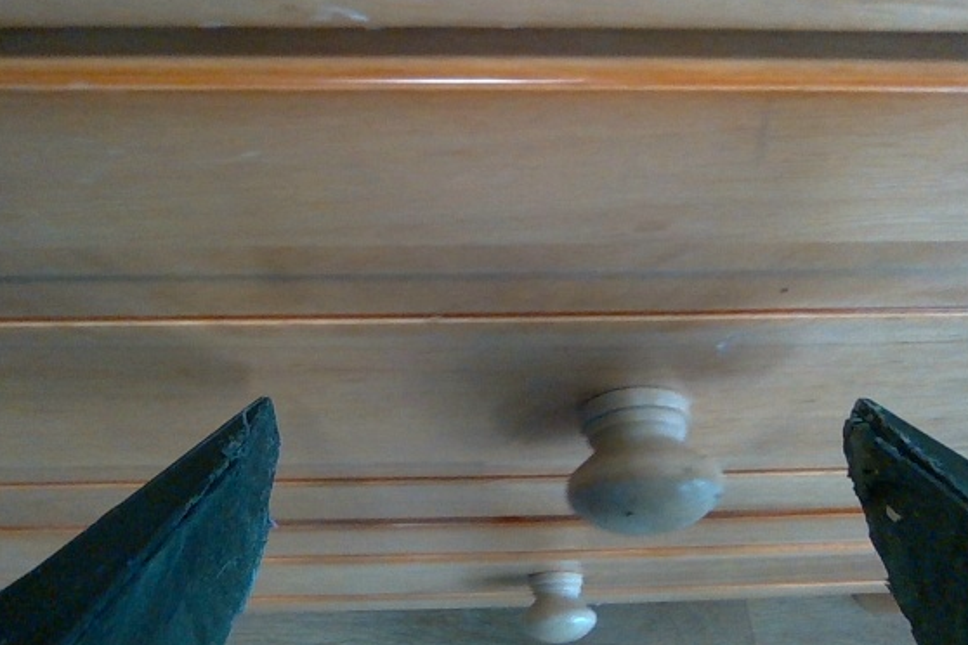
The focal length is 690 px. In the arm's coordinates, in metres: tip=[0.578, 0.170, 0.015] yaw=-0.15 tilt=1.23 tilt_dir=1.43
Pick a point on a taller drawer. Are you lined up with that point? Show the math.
Taller drawer: pixel (457, 356)
Where the gripper would land if lowered vertically: (546, 416)
Gap right in the image ≈ -0.013 m
Gap up in the image ≈ 0.006 m
Image right, in the arm's axes = (cos(yaw), sin(yaw)) = (cos(-0.15), sin(-0.15)) = (0.989, -0.149)
Image up, in the arm's axes = (-sin(yaw), cos(yaw)) = (0.149, 0.989)
Move = gap right * image right + gap up * image up = -0.013 * (0.989, -0.149) + 0.006 * (0.149, 0.989) = (-0.012, 0.008) m
New position = tip + move = (0.578, 0.170) + (-0.012, 0.008) = (0.566, 0.178) m
Distance to move = sqrt((-0.012)^2 + 0.008^2) = 0.014 m
Lined up (within 0.02 m)? 0.014 < 0.02, so yes
